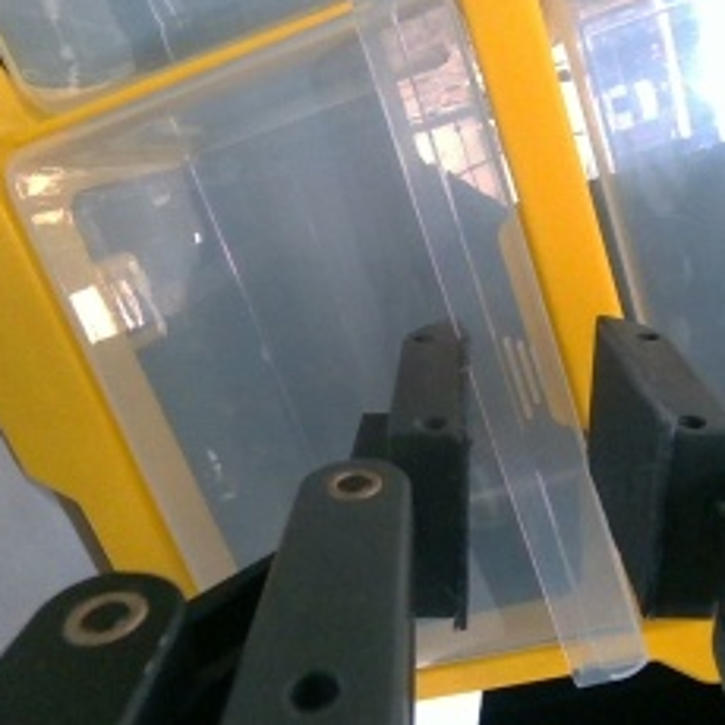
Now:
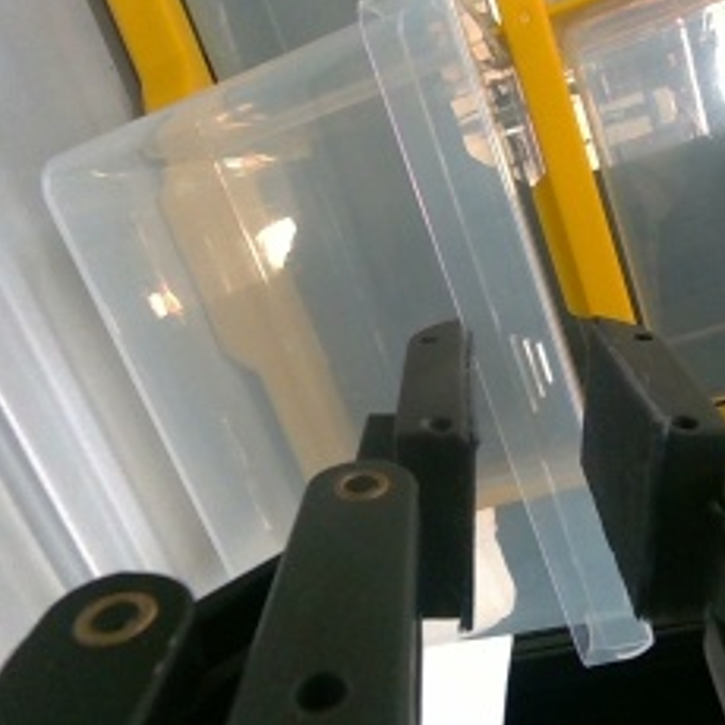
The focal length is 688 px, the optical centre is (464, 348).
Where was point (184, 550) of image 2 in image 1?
out of view
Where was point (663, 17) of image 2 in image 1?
out of view
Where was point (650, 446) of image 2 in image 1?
on the gripper
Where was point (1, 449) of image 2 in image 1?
out of view
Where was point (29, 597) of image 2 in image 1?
out of view
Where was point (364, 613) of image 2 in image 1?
on the gripper
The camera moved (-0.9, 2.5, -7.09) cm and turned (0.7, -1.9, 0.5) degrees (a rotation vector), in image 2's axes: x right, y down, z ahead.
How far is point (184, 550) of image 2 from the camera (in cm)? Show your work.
Same point in image 1: out of view, so can't triangulate
Depth ≈ 17.0 cm
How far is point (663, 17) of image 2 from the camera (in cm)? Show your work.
Same point in image 1: out of view, so can't triangulate
Depth ≈ 17.7 cm
